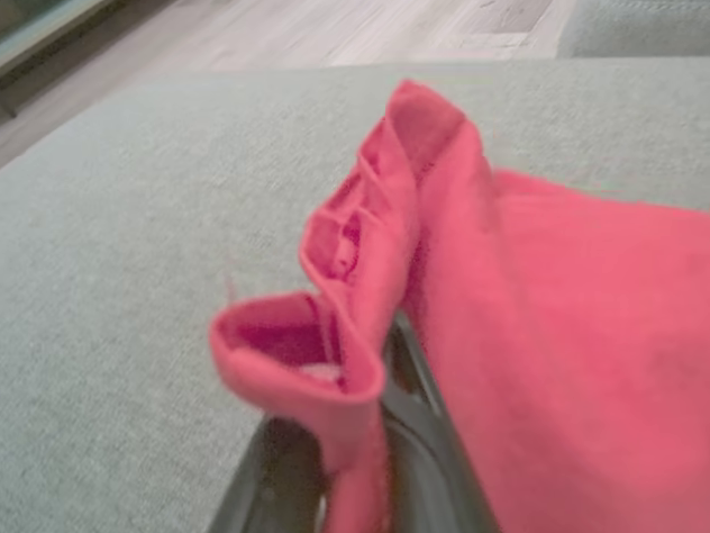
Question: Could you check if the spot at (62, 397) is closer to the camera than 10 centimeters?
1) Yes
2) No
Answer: 2

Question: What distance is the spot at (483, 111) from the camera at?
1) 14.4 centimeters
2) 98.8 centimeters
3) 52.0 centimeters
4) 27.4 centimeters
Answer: 4

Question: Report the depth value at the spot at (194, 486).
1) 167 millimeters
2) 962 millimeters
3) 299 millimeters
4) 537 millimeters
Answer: 1

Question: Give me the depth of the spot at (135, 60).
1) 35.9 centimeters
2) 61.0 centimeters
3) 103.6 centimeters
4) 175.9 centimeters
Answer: 4

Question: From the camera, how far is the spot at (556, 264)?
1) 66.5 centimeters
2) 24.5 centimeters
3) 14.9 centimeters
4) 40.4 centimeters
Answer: 3

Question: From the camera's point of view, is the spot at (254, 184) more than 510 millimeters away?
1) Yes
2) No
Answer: 2

